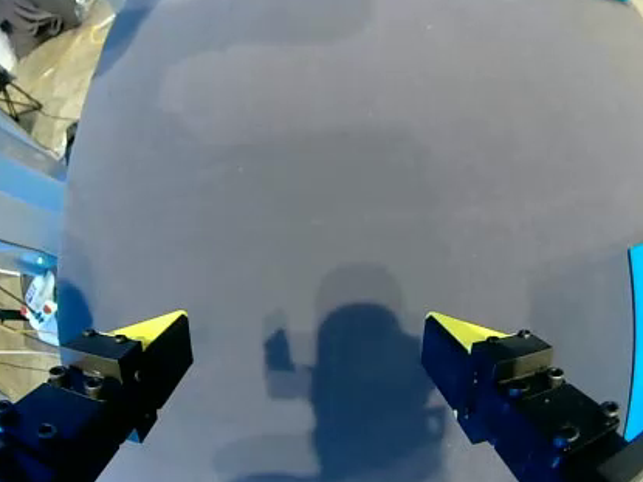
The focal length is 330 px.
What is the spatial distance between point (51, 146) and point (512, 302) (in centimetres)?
204.6

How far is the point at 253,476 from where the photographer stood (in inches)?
9.59

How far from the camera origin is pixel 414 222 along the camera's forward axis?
0.869ft

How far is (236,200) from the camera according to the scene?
28.7cm

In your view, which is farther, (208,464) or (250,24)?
(250,24)

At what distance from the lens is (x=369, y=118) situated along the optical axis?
0.285m

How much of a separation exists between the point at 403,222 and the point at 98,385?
0.245 m

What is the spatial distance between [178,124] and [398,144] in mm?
229

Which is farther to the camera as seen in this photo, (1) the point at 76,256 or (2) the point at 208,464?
(1) the point at 76,256

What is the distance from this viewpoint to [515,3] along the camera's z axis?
288mm

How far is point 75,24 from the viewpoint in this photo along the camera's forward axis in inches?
59.45

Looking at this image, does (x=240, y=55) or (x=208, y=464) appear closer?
(x=208, y=464)

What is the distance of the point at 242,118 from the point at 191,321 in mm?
202

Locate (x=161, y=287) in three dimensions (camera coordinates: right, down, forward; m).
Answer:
(-0.150, 0.048, 0.282)

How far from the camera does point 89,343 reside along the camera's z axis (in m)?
0.069

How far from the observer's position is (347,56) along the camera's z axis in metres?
0.299

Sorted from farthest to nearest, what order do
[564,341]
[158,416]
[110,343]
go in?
[158,416] > [564,341] > [110,343]

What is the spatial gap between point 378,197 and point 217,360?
20.0 cm

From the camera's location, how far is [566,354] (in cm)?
22.7

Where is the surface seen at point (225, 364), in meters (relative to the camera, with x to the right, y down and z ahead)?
(-0.082, 0.111, 0.264)

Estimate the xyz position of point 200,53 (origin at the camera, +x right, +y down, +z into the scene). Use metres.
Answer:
(-0.146, -0.222, 0.325)

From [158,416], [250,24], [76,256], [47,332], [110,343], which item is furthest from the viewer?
[47,332]
